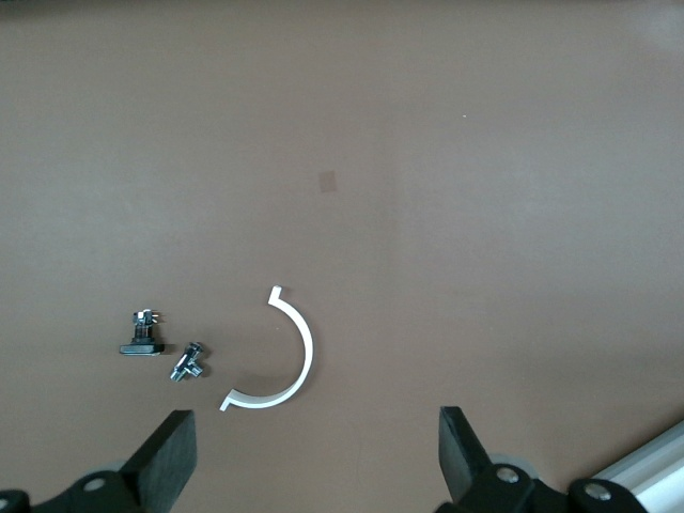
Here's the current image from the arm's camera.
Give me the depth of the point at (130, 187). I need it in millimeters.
approximately 606 mm
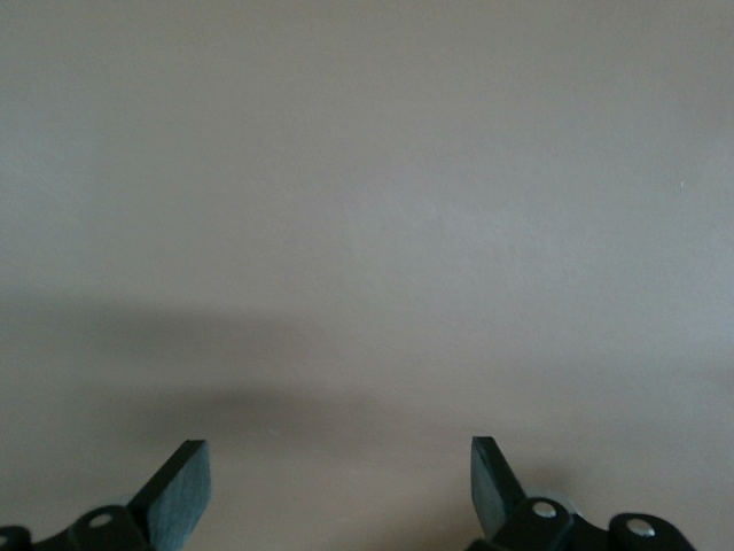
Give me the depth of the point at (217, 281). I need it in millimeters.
approximately 301 mm
